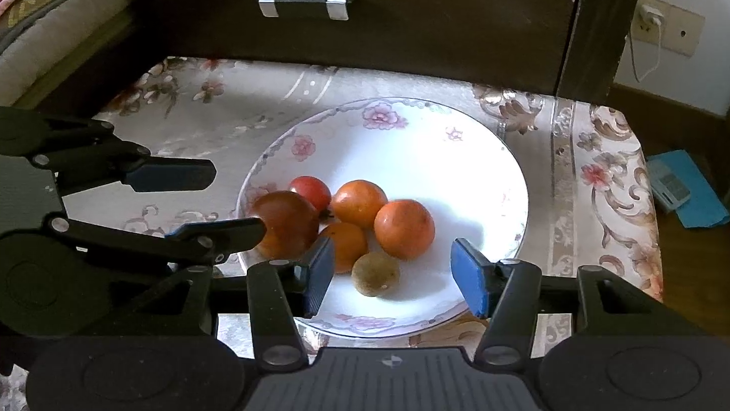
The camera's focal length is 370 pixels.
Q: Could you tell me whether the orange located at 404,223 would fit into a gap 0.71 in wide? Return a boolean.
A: False
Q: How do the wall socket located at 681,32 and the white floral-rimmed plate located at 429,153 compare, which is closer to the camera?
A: The white floral-rimmed plate.
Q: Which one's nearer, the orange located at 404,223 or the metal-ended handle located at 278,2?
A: The orange.
